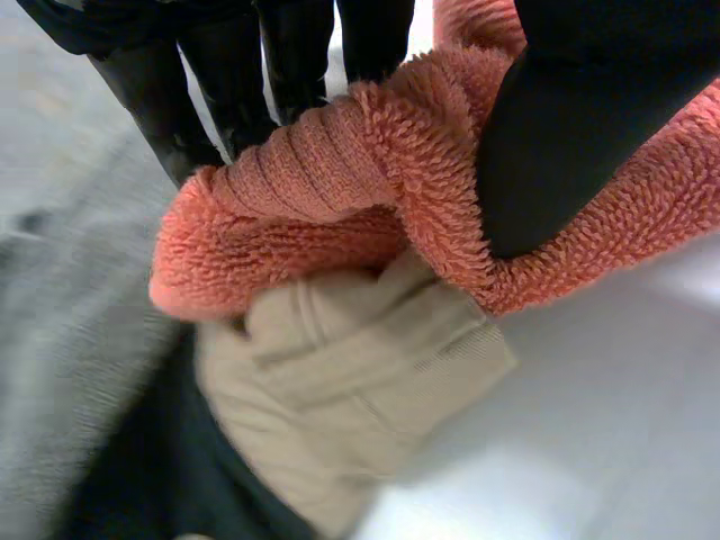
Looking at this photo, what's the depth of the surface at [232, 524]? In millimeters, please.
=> Approx. 149 millimeters.
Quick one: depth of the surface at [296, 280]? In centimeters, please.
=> Approx. 11.5 centimeters.
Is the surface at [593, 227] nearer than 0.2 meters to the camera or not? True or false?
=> True.
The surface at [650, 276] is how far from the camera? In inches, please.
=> Approx. 5.0 inches.
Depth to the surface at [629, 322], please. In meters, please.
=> Approx. 0.127 meters.
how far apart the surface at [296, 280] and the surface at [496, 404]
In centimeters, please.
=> Approx. 7.7 centimeters.
